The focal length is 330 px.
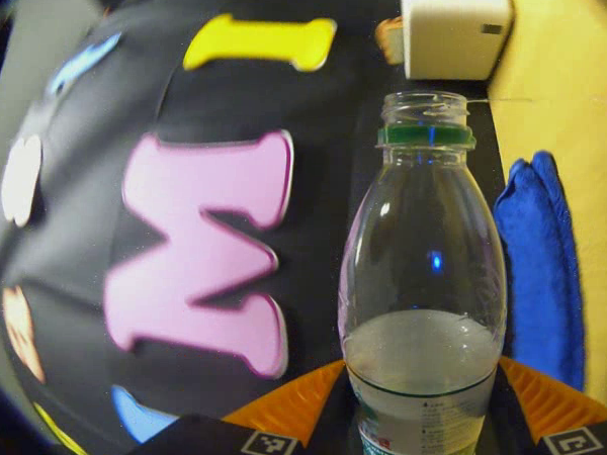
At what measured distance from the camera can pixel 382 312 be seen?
92 millimetres

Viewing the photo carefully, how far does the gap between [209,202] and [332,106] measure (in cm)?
25.2

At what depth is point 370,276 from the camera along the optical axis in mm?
94

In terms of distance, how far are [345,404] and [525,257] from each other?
316 mm

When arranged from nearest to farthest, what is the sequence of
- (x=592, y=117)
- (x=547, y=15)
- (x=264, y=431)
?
(x=264, y=431), (x=592, y=117), (x=547, y=15)

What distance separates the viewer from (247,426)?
3.35 inches

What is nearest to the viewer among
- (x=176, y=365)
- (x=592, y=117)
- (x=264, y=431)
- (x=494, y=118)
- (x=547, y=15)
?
(x=264, y=431)

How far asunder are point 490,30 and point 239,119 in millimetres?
414

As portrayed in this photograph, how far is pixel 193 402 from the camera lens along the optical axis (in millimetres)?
389

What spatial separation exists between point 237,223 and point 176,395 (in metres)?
0.306

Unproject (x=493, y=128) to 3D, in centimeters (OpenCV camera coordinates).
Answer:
(30.7, -19.1, 45.9)

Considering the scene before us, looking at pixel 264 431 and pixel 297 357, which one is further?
pixel 297 357

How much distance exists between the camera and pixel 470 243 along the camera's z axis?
84 mm

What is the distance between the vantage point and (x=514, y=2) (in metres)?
0.295

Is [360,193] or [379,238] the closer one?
[379,238]

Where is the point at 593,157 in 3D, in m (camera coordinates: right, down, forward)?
(0.242, -0.070, 0.194)

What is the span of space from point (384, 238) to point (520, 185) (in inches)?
12.51

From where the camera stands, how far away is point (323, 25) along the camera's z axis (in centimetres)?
55.0

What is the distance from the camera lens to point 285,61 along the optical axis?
1.753 feet

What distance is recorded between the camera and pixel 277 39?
0.550 meters

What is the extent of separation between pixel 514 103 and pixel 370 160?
236 mm

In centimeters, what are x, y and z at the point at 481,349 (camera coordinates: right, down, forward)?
(5.2, 4.5, 8.6)

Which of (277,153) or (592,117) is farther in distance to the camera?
(277,153)
